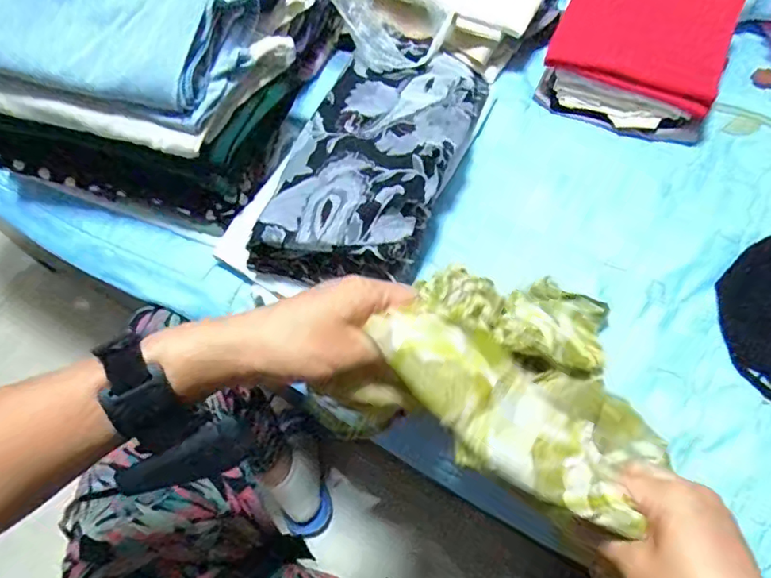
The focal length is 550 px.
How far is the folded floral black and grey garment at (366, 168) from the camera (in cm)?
58.7
